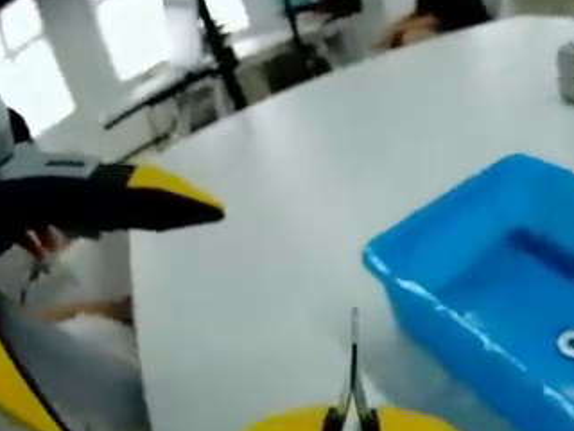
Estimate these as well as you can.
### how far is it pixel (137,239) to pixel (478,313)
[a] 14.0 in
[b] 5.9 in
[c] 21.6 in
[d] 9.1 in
[a] 14.0 in

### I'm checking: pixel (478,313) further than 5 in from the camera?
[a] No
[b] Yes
[b] Yes

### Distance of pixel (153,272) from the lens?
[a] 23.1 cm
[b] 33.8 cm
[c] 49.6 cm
[b] 33.8 cm

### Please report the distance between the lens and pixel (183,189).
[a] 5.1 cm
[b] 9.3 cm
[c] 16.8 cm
[c] 16.8 cm

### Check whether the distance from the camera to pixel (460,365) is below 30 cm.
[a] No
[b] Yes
[b] Yes

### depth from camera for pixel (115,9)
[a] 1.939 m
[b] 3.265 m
[b] 3.265 m

